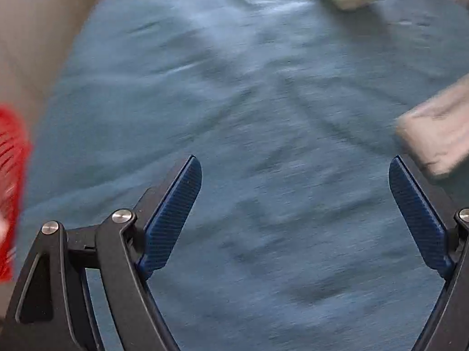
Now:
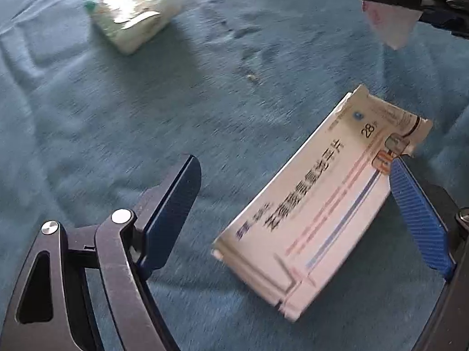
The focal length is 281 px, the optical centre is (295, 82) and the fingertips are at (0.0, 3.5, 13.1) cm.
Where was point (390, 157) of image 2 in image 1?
out of view
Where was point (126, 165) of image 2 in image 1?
[343, 70]
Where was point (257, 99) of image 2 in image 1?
[428, 60]
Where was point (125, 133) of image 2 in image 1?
[342, 53]
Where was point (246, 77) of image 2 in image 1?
[422, 47]
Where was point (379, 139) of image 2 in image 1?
out of view
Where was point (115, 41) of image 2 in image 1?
[335, 0]
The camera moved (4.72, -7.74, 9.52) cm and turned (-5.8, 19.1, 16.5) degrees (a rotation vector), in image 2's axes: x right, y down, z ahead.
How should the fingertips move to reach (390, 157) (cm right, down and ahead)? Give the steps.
Same point in image 1: out of view, so can't triangulate
Depth by eye ~ 13.7 cm
Right of the camera ~ 4.9 cm
Down from the camera ~ 3.9 cm
From the fingertips = (right, down, depth) - fingertips = (4.9, 3.9, 13.7) - (0.0, 3.5, 13.1) = (4.9, 0.4, 0.6) cm
Is that point where the fingertips would close? maybe
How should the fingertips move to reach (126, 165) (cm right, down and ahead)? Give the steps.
Same point in image 1: (343, 70)
Lens distortion: too large to triangulate
Depth by eye ~ 12.9 cm
Right of the camera ~ -9.3 cm
Down from the camera ~ 4.6 cm
From the fingertips = (right, down, depth) - fingertips = (-9.3, 4.6, 12.9) - (0.0, 3.5, 13.1) = (-9.3, 1.1, -0.2) cm
Is that point where the fingertips would close? no
